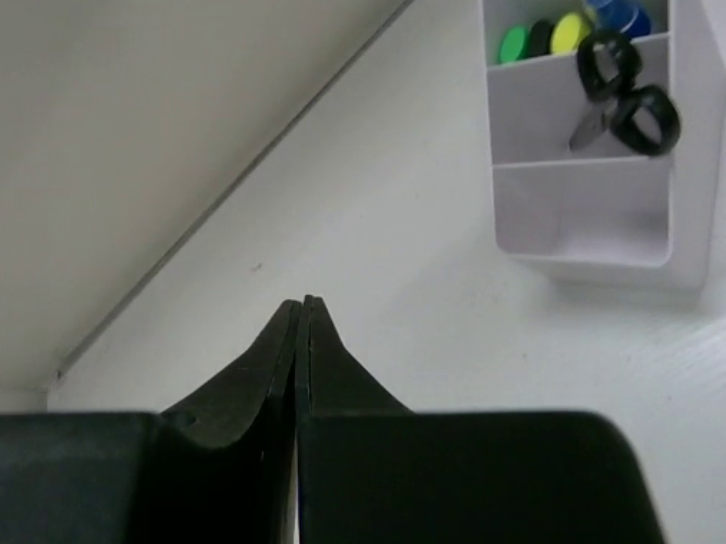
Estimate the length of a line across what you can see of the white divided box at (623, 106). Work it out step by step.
True size: about 13.4 cm
Edges: (489, 115), (725, 100)
Size in pixels = sqrt((725 - 489)^2 + (115 - 100)^2) = 236 px
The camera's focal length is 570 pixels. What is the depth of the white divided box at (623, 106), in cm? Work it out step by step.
Distance from the camera = focal length * true size / size in pixels = 570 * 13.4 / 236 = 32.4 cm
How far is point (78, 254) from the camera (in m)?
0.72
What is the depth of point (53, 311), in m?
0.80
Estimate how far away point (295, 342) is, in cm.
10.9
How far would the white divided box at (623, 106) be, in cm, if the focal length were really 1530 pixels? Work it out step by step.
Distance from the camera = focal length * true size / size in pixels = 1530 * 13.4 / 236 = 86.9 cm
